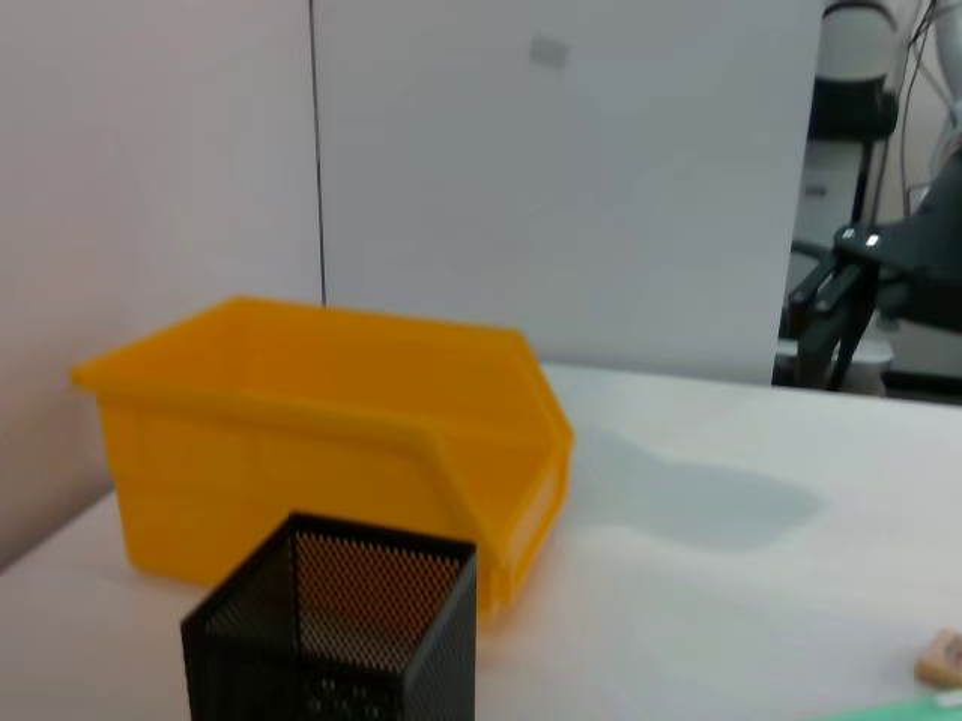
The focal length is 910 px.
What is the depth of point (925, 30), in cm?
207.5
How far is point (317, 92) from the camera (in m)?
0.762
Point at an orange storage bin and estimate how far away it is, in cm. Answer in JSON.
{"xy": [259, 412], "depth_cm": 41.2}
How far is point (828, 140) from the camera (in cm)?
223.1
